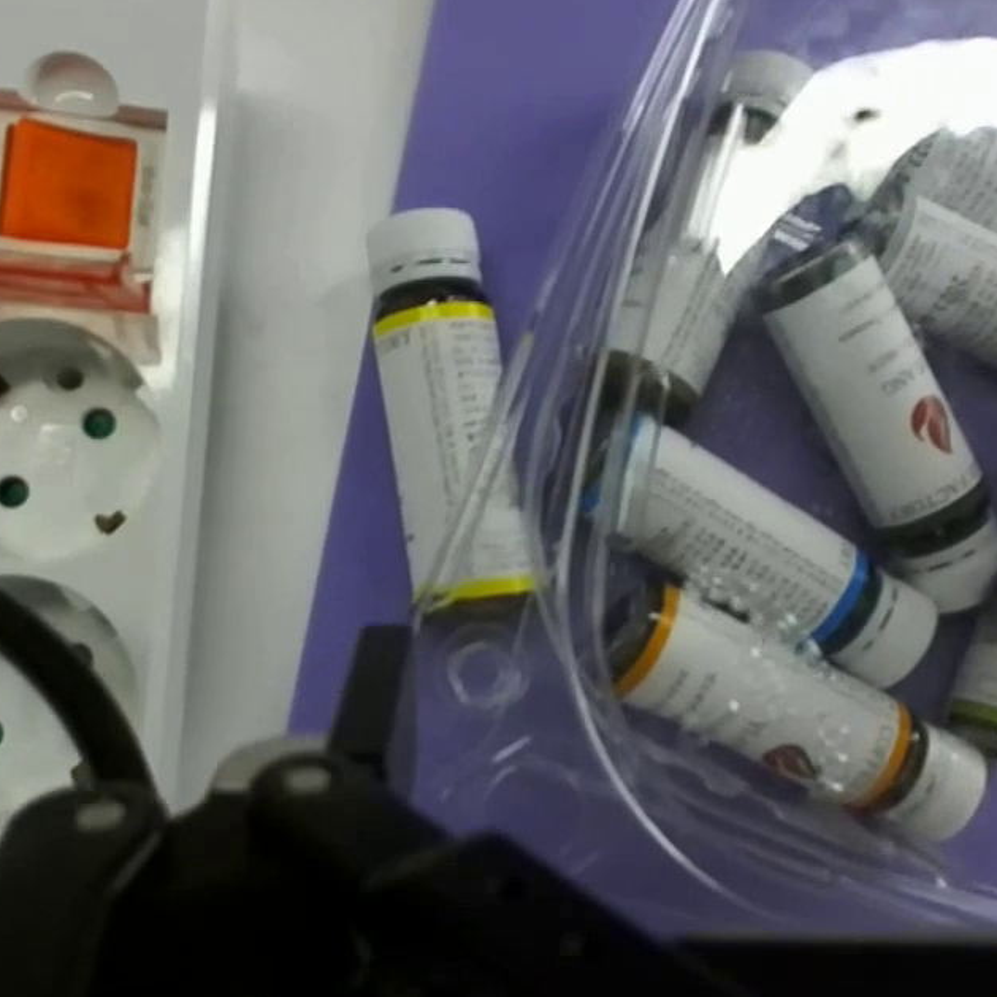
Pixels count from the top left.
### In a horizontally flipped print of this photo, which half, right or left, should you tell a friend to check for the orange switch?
right

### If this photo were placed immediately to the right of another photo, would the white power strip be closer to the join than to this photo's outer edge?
yes

